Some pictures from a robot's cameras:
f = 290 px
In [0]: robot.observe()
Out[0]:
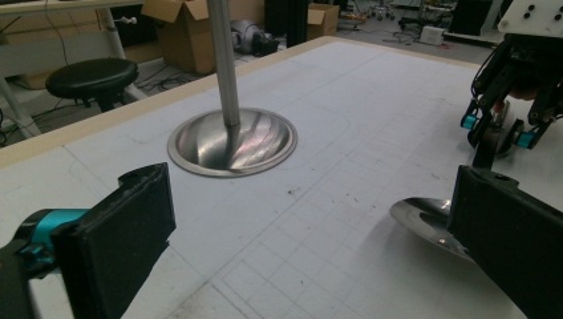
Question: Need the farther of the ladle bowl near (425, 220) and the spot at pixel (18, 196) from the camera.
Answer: The spot at pixel (18, 196).

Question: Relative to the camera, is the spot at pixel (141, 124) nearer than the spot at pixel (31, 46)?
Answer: Yes.

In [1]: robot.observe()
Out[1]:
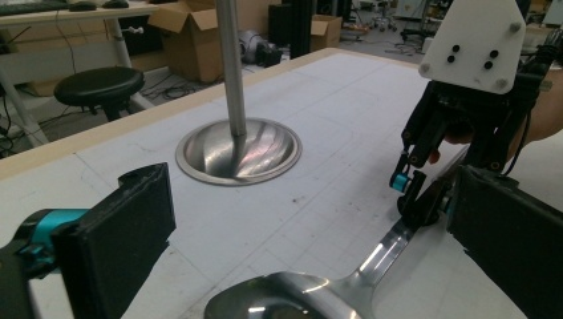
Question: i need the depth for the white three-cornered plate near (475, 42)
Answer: 178mm.

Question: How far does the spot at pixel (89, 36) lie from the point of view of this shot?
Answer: 1614mm.

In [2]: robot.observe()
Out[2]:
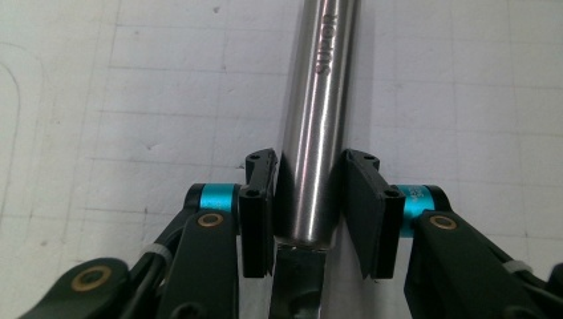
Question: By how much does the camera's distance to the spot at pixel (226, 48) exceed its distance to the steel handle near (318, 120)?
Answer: 29mm.

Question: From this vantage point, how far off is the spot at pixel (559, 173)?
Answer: 111mm.

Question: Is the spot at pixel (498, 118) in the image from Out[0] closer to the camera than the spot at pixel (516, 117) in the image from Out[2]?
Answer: No.

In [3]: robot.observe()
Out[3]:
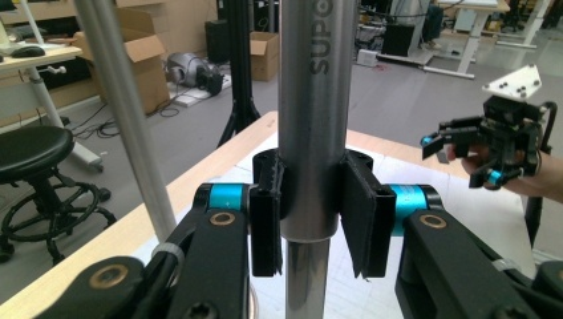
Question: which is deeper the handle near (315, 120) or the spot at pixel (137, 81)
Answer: The spot at pixel (137, 81).

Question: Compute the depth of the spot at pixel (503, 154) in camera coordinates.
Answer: 357mm.

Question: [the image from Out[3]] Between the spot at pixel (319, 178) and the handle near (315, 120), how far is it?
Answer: 18mm.

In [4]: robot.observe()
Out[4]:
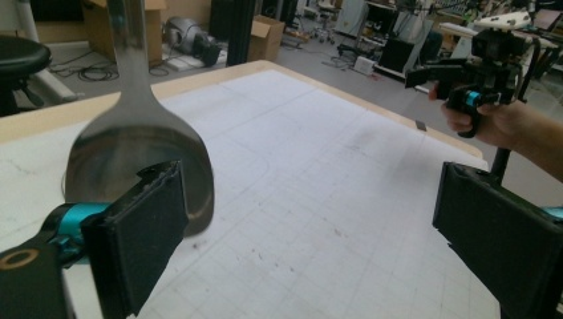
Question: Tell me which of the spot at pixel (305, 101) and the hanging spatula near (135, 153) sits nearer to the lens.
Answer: The hanging spatula near (135, 153).

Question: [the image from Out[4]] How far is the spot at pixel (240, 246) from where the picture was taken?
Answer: 268mm.

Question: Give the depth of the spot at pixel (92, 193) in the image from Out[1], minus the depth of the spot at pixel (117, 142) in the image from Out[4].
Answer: 95mm.

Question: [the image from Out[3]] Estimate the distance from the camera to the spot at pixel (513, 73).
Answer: 375mm.

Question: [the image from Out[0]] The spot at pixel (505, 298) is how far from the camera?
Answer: 188mm.

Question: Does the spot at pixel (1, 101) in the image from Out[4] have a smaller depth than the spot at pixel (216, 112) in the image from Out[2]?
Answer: No.

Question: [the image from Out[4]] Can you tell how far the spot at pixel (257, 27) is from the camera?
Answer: 2498mm.

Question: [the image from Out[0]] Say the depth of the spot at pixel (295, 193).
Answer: 266mm.

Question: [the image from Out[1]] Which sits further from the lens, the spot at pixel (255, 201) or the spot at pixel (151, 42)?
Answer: The spot at pixel (151, 42).

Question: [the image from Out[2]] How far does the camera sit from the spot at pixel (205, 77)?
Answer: 118mm.

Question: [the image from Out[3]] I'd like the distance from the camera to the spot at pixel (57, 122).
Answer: 1570mm.

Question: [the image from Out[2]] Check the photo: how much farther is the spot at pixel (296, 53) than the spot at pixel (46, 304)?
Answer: 66mm.

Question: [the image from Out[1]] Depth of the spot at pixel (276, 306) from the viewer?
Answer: 181mm.

